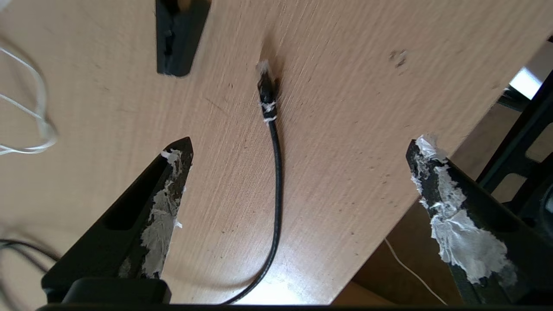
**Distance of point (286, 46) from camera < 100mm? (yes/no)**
no

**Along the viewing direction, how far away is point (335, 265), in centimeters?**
28.0cm

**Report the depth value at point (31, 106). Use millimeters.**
304mm

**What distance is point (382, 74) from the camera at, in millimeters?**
200mm

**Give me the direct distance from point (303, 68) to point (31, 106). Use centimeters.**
30.1cm

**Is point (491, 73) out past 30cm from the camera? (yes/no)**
no

